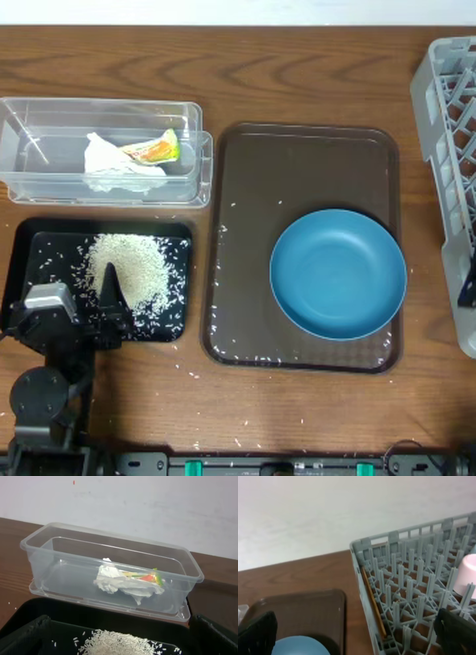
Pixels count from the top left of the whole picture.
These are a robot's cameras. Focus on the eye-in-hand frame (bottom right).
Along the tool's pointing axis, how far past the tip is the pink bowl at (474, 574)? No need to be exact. 23 centimetres
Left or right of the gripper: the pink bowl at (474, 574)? Right
